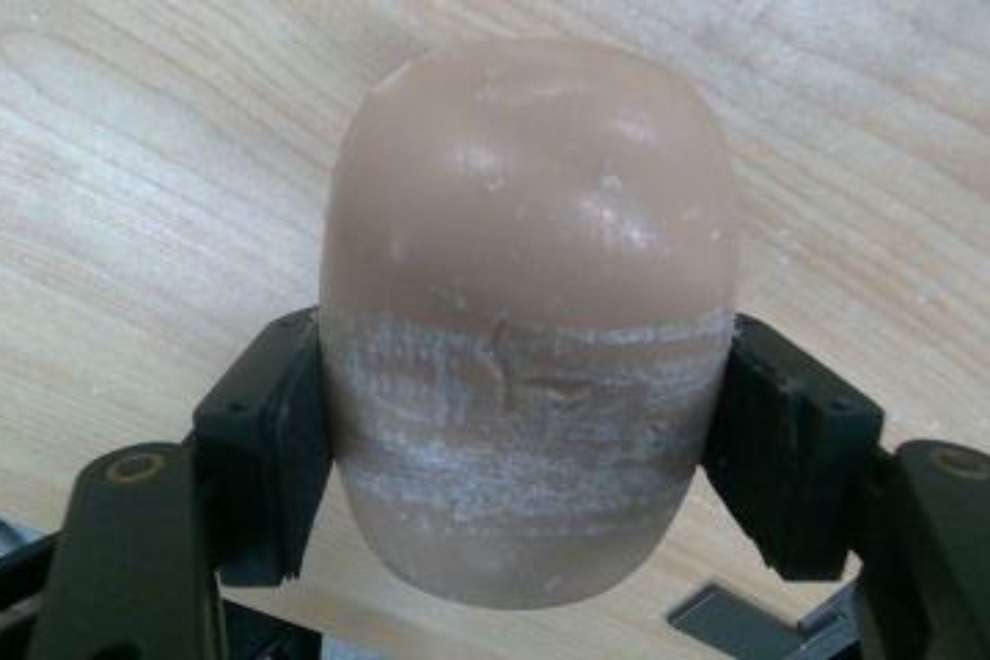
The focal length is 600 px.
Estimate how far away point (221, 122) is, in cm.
11.8
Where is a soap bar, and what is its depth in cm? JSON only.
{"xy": [523, 314], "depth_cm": 7.0}
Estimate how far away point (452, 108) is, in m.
0.07
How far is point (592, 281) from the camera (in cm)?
6.8
